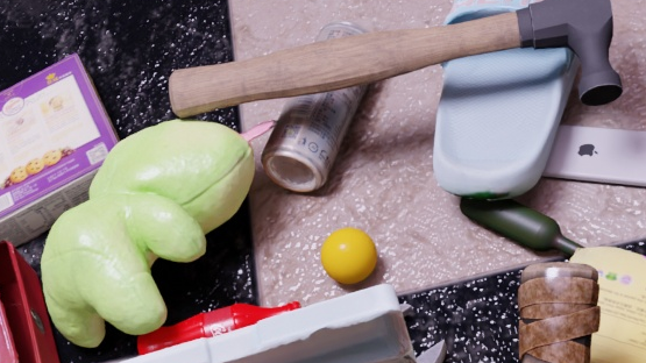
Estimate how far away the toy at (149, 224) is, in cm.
79.3
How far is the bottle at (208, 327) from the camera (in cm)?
76.5
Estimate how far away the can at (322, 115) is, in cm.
83.6
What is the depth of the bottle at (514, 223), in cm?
73.7
